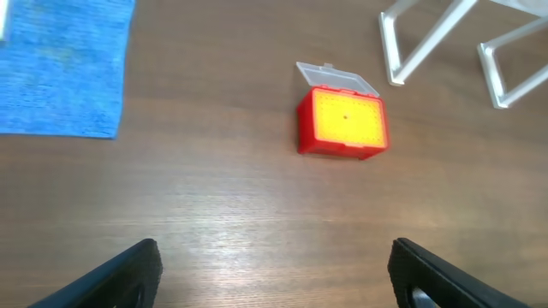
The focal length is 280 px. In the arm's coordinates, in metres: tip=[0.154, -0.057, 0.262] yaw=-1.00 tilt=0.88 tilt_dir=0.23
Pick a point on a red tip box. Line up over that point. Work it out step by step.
Red tip box: pixel (342, 124)
Spot straight below the gripper: (196, 253)
Error right in the image ~ 0.176 m
Error up in the image ~ 0.180 m
Image right, in the arm's axes = (cos(yaw), sin(yaw)) = (cos(-1.00), sin(-1.00)) = (0.540, -0.841)
Image up, in the arm's axes = (-sin(yaw), cos(yaw)) = (0.841, 0.540)
Move = error right * image right + error up * image up = 0.176 * (0.540, -0.841) + 0.180 * (0.841, 0.540) = (0.246, -0.051) m
Goal = tip + move = (0.154, -0.057) + (0.246, -0.051) = (0.400, -0.108) m
Length of the move = sqrt(0.246**2 + (-0.051)**2) = 0.251 m
Lined up before the move (within 0.02 m)? 0.251 >= 0.02, so no
